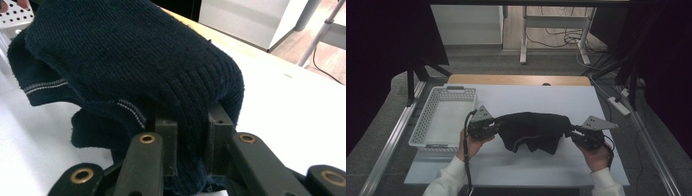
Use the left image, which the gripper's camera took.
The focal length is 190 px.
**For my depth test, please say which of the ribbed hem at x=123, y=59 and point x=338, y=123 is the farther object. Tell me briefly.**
Point x=338, y=123 lies farther out.

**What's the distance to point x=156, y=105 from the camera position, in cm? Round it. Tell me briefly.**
9 centimetres or so.

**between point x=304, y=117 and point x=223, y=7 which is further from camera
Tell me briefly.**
Point x=223, y=7, I'd say.

